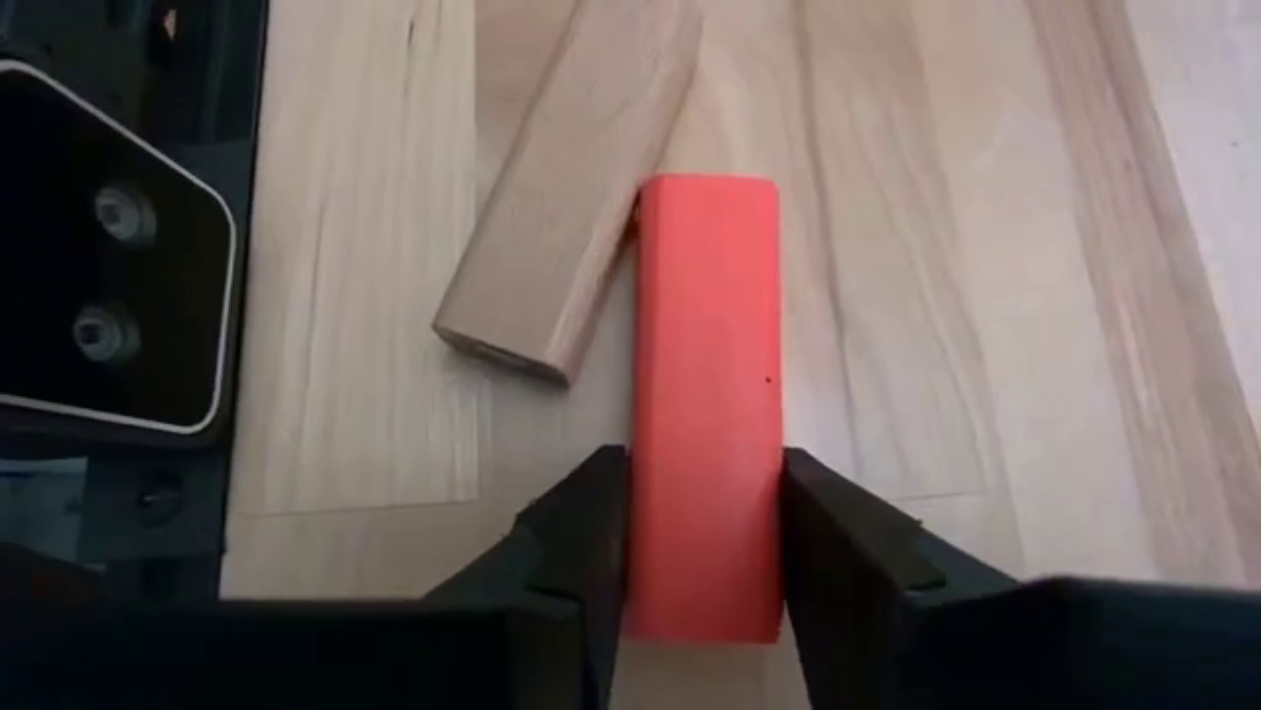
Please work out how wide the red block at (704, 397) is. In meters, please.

0.022 meters

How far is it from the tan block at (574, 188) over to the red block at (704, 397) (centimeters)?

3.9 centimeters

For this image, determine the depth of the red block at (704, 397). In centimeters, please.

9.7 centimeters

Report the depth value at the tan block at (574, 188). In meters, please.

0.102 meters

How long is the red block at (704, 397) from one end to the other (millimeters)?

72 millimeters

